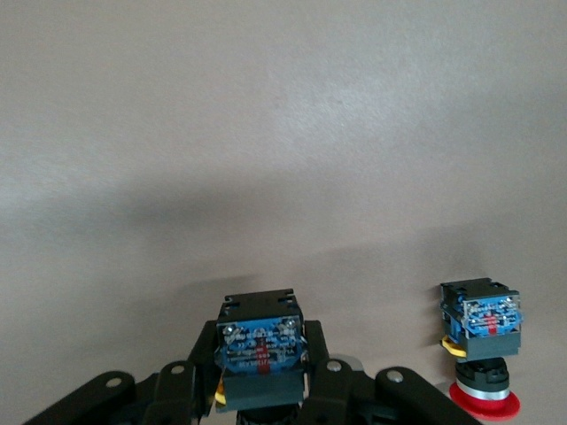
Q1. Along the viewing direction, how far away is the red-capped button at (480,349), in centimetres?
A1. 19.6 cm

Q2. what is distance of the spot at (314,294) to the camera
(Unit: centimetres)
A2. 21.6 cm

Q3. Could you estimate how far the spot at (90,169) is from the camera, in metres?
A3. 0.197 m

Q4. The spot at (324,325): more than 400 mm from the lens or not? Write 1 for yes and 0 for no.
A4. 0

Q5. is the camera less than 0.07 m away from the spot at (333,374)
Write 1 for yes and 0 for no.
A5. 0

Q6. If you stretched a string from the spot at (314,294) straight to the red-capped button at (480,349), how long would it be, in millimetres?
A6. 100 mm

